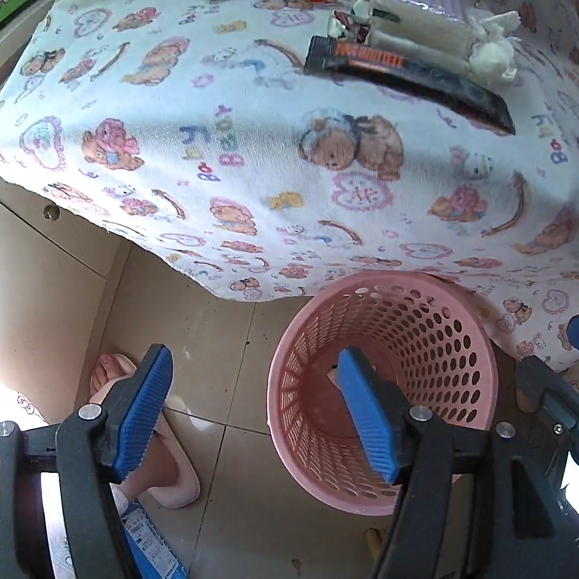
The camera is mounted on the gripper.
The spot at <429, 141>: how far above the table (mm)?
0 millimeters.
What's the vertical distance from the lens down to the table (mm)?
78 millimeters.
